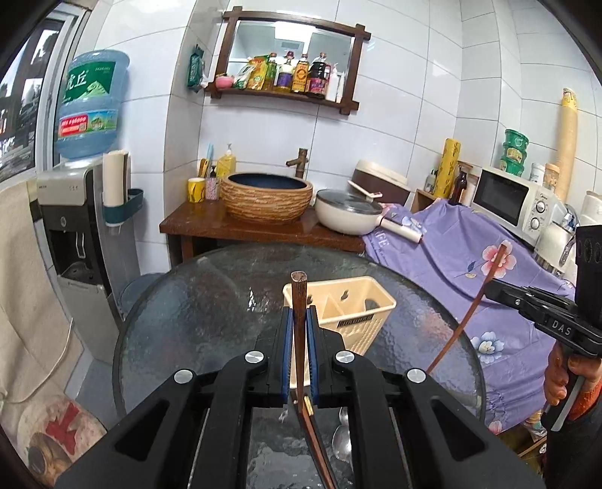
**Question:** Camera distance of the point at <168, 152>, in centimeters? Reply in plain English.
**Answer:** Seen from the camera, the point at <168, 152> lies at a depth of 72 centimeters.

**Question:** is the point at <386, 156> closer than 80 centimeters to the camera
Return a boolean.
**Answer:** false

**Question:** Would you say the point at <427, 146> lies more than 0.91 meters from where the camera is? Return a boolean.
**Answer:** true

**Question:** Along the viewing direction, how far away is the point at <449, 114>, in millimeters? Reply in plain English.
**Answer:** The camera sees the point at <449, 114> at a depth of 1044 millimeters.

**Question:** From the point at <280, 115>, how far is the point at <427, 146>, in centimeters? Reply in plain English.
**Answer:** Taking depth into account, the point at <280, 115> and the point at <427, 146> are 89 centimeters apart.

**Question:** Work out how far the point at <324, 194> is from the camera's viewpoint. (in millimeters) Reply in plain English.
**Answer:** The depth of the point at <324, 194> is 929 millimeters.

